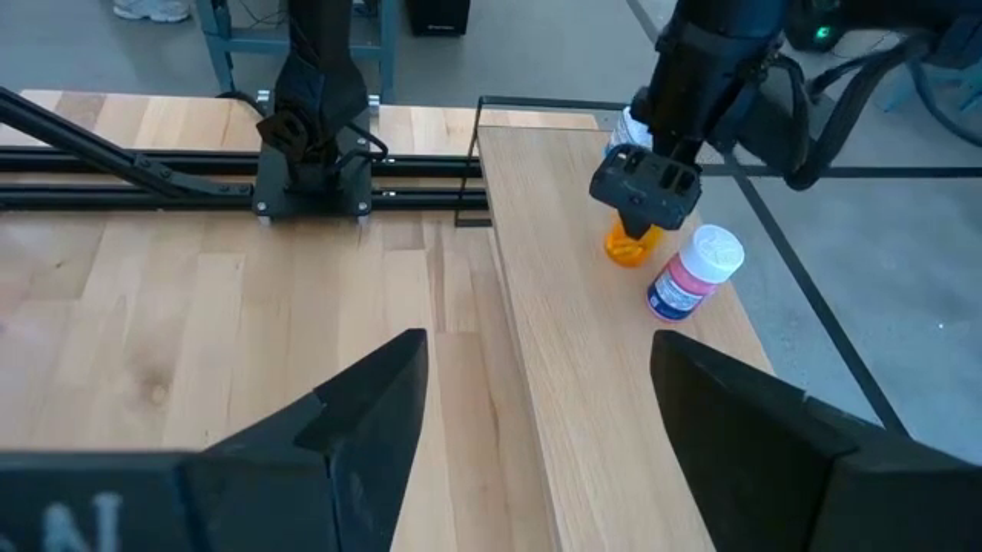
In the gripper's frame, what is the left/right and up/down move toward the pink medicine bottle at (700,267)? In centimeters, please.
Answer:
13.3 centimeters right / 6.0 centimeters down.
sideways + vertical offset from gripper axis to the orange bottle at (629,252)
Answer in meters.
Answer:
0.104 meters right / 0.072 meters down.
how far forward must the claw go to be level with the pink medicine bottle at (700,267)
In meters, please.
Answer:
Roughly 0.221 meters.
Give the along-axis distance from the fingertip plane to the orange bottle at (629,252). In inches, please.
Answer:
Roughly 11.4 inches.
